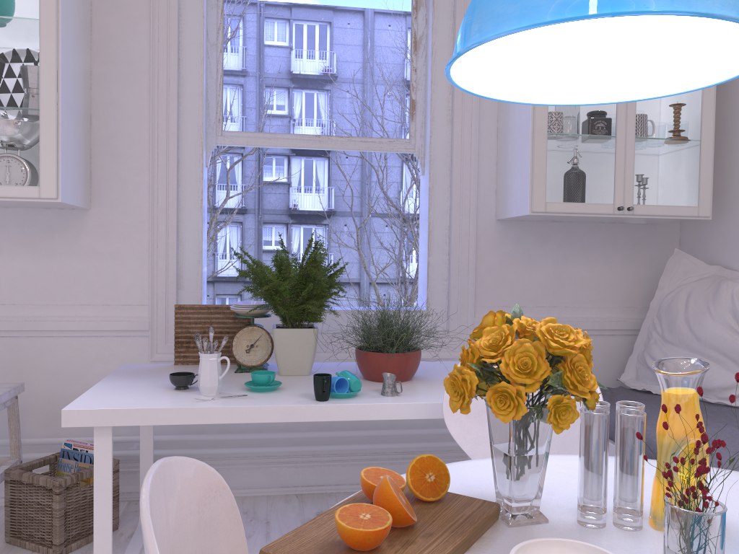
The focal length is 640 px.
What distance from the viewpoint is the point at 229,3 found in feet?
9.57

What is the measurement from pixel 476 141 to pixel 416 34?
23.8 inches

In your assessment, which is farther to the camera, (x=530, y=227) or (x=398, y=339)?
(x=530, y=227)

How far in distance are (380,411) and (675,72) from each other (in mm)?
1172

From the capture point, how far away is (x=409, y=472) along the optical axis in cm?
106

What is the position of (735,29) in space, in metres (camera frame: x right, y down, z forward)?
(0.68, -0.46, 1.19)

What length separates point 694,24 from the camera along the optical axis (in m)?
1.28

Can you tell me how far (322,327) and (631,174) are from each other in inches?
58.4

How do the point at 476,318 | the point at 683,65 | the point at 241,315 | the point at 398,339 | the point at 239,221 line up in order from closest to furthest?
the point at 683,65, the point at 398,339, the point at 241,315, the point at 476,318, the point at 239,221

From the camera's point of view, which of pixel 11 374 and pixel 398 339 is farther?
pixel 11 374

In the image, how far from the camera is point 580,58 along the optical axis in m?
1.43

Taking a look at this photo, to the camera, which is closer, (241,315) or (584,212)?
(241,315)

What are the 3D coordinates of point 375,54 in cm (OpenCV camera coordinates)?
(3, -105, 303)

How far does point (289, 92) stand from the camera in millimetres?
2972

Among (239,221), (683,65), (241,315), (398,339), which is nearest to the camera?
(683,65)

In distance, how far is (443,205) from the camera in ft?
9.80

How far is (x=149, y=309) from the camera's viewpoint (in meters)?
2.75

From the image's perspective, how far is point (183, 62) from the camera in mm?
2789

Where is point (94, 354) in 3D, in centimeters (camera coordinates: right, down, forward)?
(-118, 33, 274)

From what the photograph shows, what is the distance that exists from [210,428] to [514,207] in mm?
1646

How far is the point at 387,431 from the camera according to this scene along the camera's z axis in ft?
9.47

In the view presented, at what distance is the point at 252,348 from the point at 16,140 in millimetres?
1131

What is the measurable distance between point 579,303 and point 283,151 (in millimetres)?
3802
